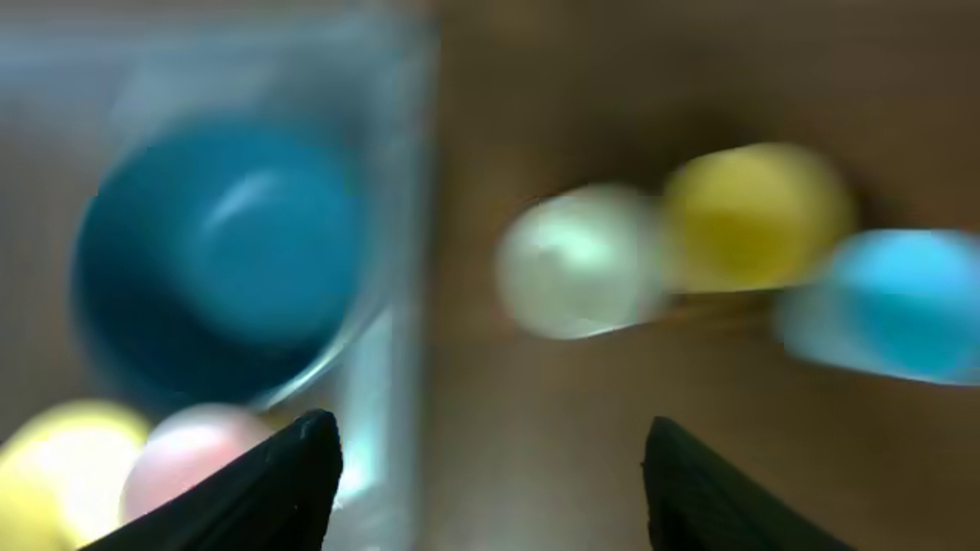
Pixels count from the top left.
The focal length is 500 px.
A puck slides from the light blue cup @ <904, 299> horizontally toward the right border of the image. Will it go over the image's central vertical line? no
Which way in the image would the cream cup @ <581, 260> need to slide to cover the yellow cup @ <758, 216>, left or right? right
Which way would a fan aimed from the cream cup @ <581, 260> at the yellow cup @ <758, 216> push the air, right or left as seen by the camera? right
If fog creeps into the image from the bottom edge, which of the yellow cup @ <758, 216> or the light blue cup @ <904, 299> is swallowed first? the light blue cup
